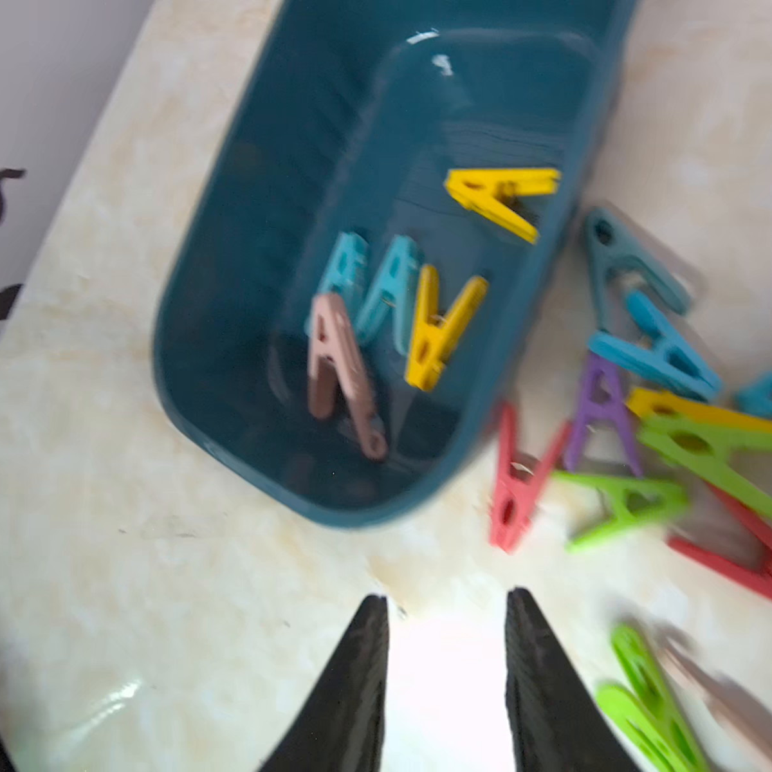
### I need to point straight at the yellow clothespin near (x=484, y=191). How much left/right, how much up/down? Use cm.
1.5 right / 7.0 up

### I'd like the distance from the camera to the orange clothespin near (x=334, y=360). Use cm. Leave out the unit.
21.7

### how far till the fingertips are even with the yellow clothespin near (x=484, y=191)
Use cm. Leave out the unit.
15.5

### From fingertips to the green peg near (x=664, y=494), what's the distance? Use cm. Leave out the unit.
10.2

